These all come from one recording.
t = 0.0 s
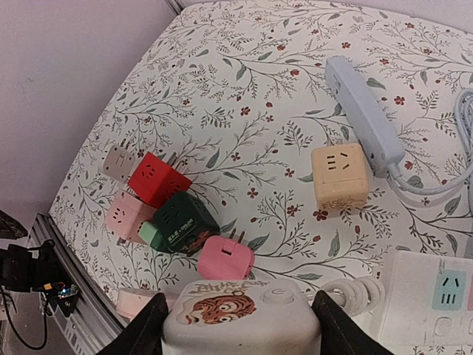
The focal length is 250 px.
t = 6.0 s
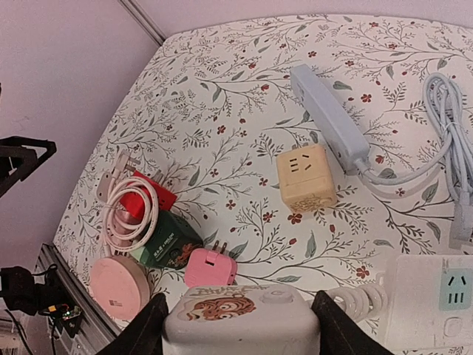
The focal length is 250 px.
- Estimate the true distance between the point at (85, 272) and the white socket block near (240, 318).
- The real-world distance between the point at (85, 272) and the white socket block near (240, 318) is approximately 493 millimeters.
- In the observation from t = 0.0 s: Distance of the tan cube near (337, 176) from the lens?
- The photo places the tan cube near (337, 176) at a depth of 238 millimeters.
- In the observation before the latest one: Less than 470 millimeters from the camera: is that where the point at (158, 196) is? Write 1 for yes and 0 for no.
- 1
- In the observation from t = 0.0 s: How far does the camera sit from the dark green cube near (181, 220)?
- The dark green cube near (181, 220) lies at roughly 287 millimeters from the camera.
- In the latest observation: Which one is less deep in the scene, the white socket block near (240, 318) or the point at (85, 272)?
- Looking at the white socket block near (240, 318) and the point at (85, 272), the camera sits closer to the white socket block near (240, 318).
